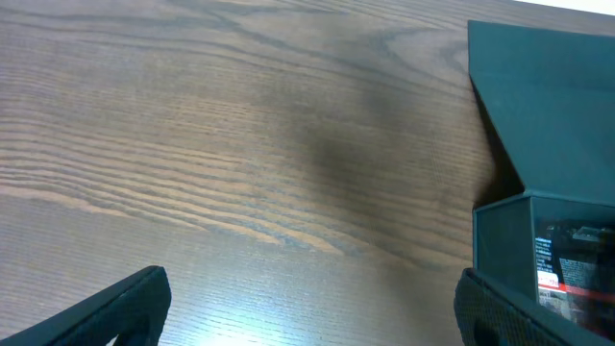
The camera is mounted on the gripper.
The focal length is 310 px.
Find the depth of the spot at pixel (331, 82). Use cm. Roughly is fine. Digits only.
36
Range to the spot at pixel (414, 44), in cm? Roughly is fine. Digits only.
38
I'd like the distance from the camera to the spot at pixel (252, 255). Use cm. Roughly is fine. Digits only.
31
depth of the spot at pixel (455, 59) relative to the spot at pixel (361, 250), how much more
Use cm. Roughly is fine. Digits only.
6
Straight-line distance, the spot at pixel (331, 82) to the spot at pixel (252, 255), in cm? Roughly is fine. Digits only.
21
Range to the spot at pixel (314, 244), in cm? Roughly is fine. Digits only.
31
